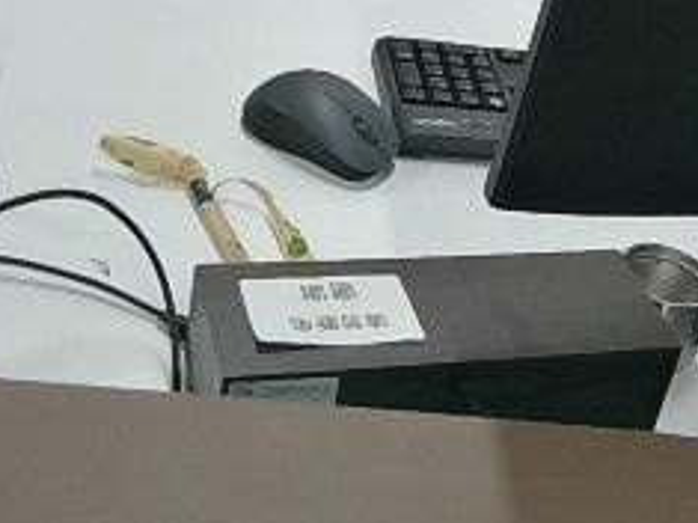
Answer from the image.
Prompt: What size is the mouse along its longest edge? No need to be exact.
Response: 10 cm

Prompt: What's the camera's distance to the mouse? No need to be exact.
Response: 87 cm

